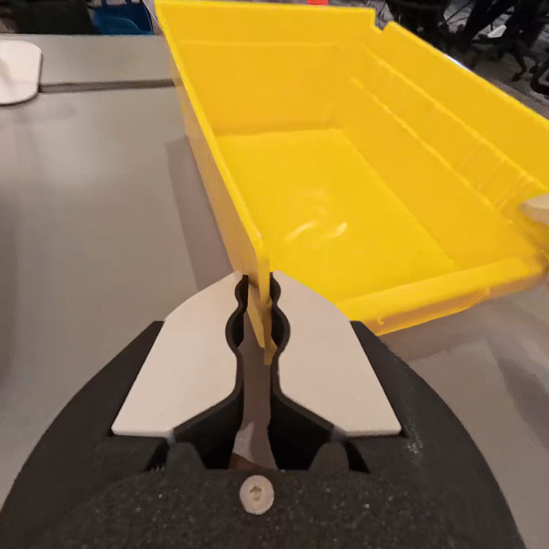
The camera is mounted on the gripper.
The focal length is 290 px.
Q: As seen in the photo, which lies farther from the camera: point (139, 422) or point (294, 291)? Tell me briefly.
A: That's point (294, 291).
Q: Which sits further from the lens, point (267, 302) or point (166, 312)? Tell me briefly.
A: Point (166, 312).
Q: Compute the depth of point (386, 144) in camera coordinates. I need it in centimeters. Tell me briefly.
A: About 30.6 centimeters from the camera.
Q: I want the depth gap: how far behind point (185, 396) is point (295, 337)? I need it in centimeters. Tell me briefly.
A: Just about 2.1 centimeters.
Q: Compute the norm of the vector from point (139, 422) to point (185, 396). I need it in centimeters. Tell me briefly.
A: Somewhere around 1.1 centimeters.
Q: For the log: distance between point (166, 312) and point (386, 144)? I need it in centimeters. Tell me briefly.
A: I get 26.8 centimeters.
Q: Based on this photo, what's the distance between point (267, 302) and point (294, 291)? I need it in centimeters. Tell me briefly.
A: Estimated: 2.0 centimeters.
